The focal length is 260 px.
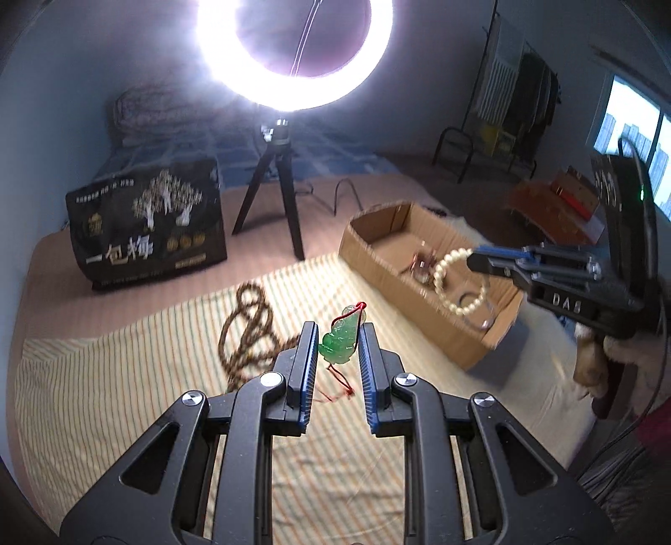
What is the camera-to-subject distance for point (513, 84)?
1370 millimetres

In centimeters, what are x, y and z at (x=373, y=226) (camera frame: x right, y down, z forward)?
(6.0, -6.2, 41.4)

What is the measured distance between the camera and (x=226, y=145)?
0.74m

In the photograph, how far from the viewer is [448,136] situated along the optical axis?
5.819 feet

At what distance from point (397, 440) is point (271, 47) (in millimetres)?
440

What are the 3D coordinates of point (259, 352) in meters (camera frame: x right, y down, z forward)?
(-0.084, 0.097, 0.265)

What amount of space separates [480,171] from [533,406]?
248.9cm

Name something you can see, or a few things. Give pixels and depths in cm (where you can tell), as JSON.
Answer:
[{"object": "cardboard box", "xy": [403, 289], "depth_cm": 30.4}, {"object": "ring light", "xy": [294, 55]}, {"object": "green jade pendant", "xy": [338, 343], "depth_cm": 12.4}, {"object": "black printed bag", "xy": [147, 227], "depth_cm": 26.9}, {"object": "black tripod", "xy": [289, 192], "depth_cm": 34.9}, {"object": "red cord", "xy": [349, 392]}]

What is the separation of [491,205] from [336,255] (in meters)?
1.65

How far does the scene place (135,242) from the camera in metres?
0.26

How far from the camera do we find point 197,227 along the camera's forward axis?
1.001 feet

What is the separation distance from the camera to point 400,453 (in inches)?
8.00

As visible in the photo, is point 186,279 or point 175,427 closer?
point 175,427

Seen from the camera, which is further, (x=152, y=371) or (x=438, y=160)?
(x=438, y=160)

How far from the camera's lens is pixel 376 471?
188 mm

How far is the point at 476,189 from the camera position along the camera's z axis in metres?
1.73

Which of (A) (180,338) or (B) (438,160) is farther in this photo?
(B) (438,160)

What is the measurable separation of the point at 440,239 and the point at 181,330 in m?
0.42
